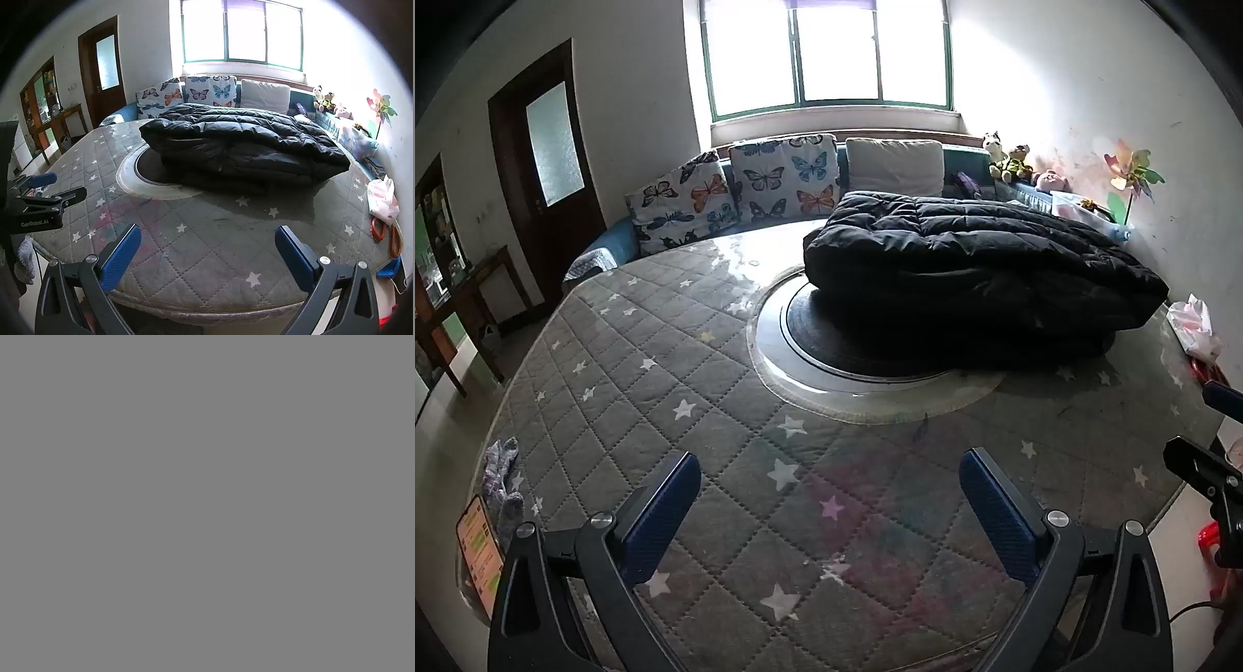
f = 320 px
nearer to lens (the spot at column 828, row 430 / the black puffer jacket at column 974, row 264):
spot at column 828, row 430
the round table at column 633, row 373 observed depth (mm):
322
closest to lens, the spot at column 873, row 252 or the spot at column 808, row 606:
spot at column 808, row 606
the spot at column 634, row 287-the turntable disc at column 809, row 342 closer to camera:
turntable disc at column 809, row 342
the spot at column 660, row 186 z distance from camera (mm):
1533
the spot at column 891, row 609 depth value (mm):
143
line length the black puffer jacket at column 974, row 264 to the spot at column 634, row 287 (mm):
539
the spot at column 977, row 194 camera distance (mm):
1817
